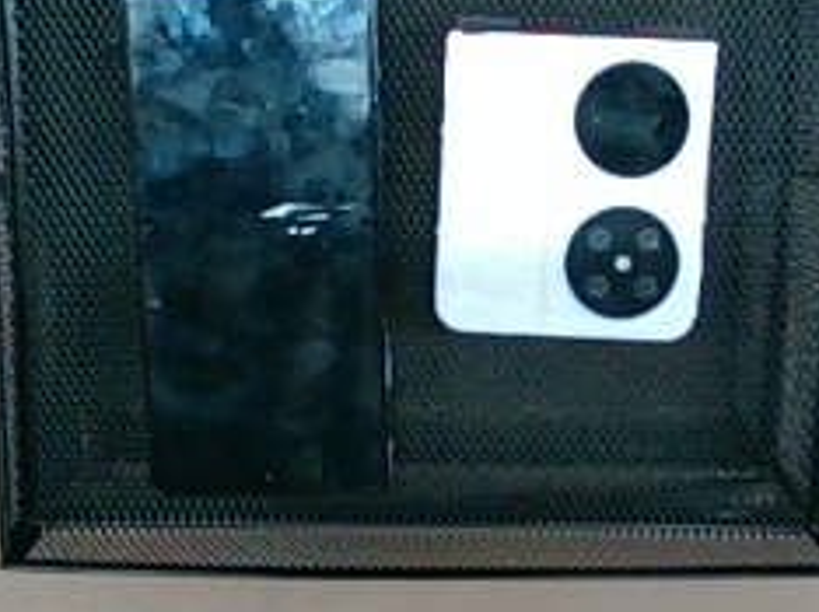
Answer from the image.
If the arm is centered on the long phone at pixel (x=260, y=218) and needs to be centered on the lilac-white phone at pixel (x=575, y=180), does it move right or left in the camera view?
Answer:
right
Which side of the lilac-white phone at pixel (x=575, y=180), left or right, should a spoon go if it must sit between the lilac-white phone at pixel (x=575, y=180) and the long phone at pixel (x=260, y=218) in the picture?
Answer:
left
